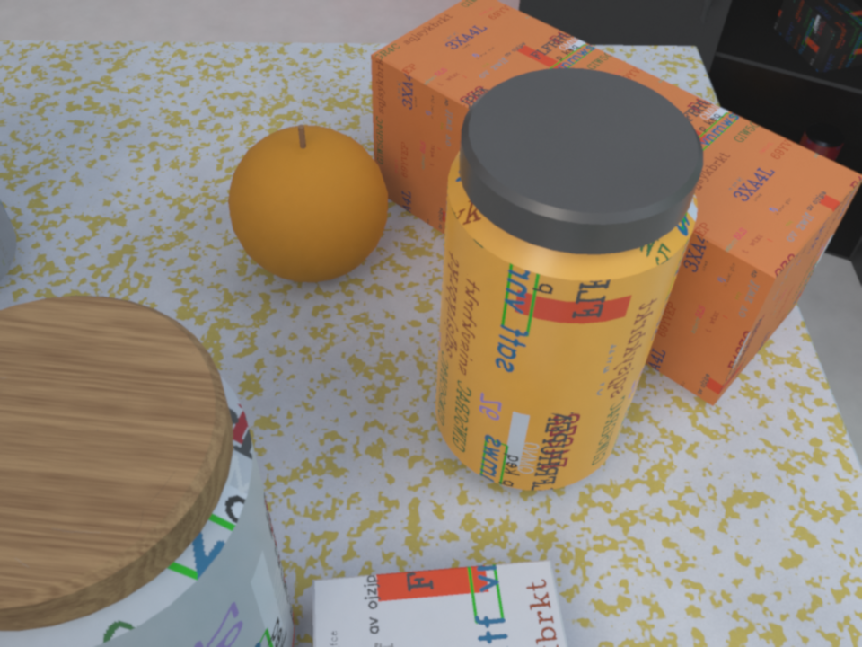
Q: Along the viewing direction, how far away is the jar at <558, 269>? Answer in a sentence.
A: The range from the camera to the jar at <558, 269> is 234 millimeters.
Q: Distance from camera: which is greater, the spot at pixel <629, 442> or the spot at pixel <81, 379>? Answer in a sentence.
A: Between the spot at pixel <629, 442> and the spot at pixel <81, 379>, the one lying at greater depth is the spot at pixel <629, 442>.
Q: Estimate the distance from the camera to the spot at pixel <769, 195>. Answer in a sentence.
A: The spot at pixel <769, 195> is at a depth of 321 millimeters.
